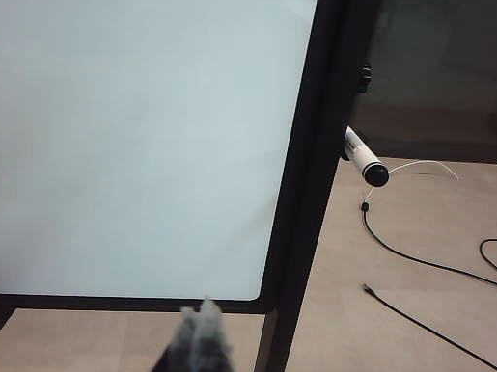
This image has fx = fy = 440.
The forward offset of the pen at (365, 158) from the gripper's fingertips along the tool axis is 18.3 cm.
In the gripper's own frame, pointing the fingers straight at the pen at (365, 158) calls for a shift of 8.7 cm right and 6.9 cm down.
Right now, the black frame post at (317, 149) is 23.1 cm from the gripper tips.
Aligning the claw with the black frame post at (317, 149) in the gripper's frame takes 6.0 cm right and 7.8 cm down.
